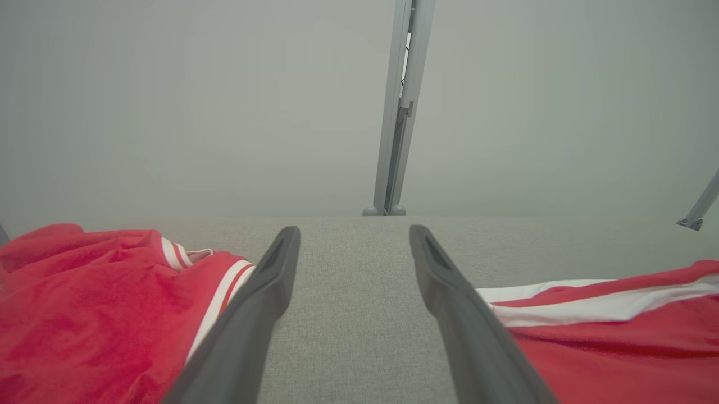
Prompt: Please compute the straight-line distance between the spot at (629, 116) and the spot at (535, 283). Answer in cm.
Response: Roughly 70.0 cm.

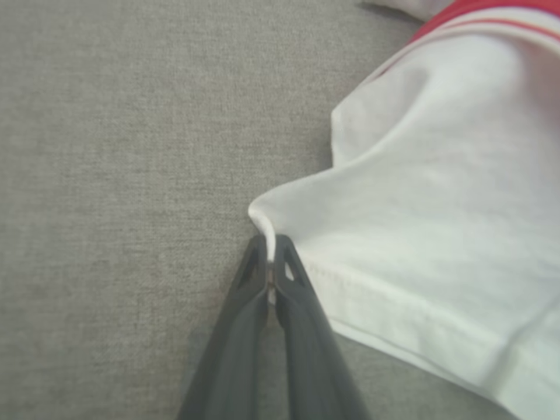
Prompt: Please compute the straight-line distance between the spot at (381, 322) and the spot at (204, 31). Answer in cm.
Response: Roughly 14.6 cm.

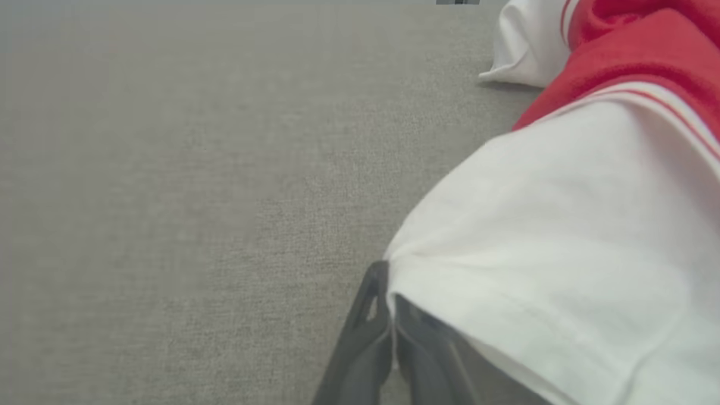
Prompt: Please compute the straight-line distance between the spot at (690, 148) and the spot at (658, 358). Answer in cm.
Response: Roughly 5.9 cm.

